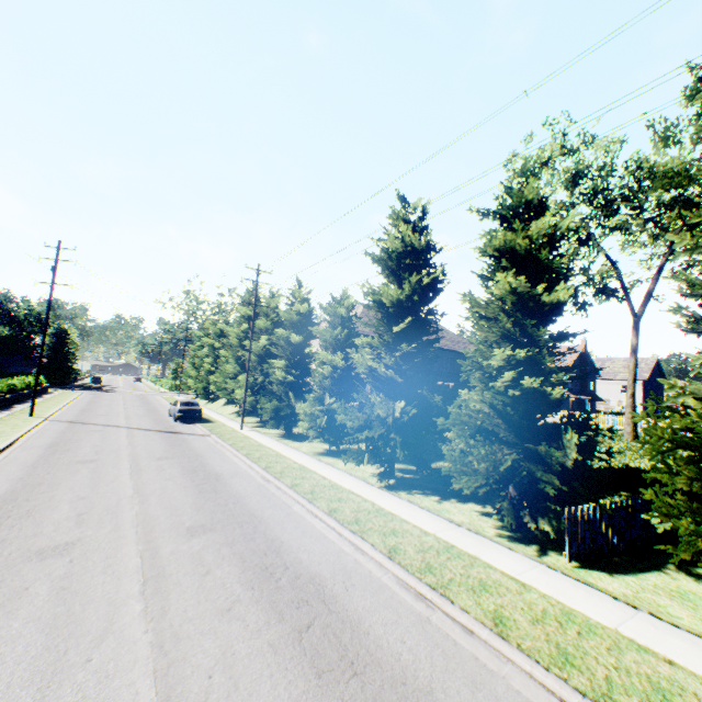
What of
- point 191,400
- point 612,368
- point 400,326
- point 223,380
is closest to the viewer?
point 400,326

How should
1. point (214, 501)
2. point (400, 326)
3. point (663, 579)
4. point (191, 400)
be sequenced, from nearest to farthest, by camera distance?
1. point (663, 579)
2. point (214, 501)
3. point (400, 326)
4. point (191, 400)

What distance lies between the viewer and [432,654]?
507cm

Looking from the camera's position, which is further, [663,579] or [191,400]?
[191,400]

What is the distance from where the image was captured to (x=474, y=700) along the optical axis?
14.3 ft

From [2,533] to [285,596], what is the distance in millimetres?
6551

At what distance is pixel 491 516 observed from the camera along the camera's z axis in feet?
36.3

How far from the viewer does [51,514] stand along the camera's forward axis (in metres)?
8.68

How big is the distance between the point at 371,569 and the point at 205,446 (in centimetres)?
1360

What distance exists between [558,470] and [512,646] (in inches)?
203

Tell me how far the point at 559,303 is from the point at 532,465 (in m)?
4.44

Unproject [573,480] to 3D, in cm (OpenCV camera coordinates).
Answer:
(570, 334, 901)

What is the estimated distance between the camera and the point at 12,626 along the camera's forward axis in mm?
4934

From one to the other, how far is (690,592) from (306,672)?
819cm

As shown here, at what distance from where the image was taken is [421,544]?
840 centimetres

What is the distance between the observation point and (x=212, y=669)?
4488 mm

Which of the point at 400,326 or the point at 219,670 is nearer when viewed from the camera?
the point at 219,670

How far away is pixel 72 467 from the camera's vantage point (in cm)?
1277

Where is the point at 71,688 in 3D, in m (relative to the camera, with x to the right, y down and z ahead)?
(-3.24, 3.91, 4.07)

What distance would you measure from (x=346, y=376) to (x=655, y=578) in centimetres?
1348

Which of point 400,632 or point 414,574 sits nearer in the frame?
point 400,632

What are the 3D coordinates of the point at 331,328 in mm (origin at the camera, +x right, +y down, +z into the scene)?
(-1107, -1297, 20250)

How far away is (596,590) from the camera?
6945 mm
